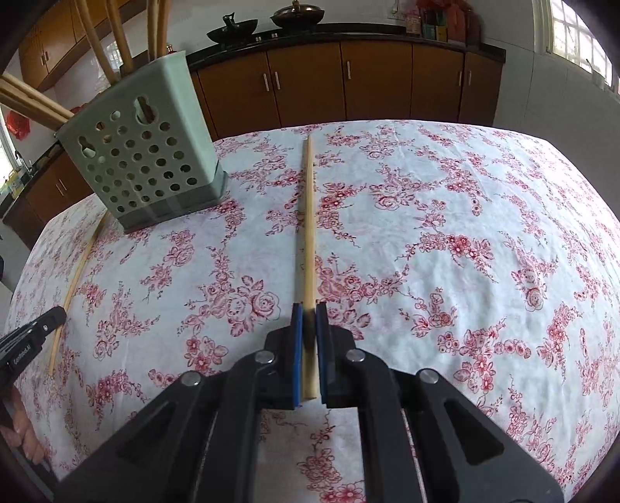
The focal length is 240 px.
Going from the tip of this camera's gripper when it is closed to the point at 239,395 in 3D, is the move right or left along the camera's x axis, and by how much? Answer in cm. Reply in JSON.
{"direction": "left", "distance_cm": 2.2}

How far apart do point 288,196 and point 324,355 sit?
0.146m

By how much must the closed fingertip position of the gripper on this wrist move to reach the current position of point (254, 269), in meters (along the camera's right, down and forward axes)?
(-0.037, -0.025, 0.025)

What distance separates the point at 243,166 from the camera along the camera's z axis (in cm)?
24.1

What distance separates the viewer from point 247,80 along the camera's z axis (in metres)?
0.959

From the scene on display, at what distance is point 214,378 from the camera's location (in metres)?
0.071

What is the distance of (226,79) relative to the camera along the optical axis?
93.4 centimetres

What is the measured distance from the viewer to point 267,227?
177 millimetres

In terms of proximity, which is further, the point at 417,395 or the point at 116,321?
the point at 116,321

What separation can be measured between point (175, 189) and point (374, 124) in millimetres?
258

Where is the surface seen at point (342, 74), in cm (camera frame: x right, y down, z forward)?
(17.5, -93.6, 98.5)

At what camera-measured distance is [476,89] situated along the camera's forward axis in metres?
0.974

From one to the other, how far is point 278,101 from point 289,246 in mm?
1237

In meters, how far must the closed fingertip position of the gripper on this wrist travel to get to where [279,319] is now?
0.018

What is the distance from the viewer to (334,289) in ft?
0.455

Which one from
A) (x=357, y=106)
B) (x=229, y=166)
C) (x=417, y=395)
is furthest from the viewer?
(x=357, y=106)

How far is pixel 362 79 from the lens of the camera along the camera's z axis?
39.73 inches

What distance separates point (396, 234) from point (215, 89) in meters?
1.293

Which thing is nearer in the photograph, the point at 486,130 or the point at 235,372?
the point at 235,372

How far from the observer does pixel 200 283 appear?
0.151 meters

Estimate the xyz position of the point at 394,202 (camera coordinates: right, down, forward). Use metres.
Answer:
(0.069, -0.040, 0.180)

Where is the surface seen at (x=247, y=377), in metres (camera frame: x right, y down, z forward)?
(-0.020, 0.040, 0.068)

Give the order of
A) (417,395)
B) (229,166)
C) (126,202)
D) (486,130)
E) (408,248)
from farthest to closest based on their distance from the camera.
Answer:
(486,130) → (229,166) → (126,202) → (408,248) → (417,395)

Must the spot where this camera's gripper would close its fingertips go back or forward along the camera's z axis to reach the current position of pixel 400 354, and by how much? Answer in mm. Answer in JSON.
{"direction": "back", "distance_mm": 20}

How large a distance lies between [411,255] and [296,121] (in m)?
1.292

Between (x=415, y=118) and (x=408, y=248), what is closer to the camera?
(x=408, y=248)

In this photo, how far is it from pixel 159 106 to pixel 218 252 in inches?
4.77
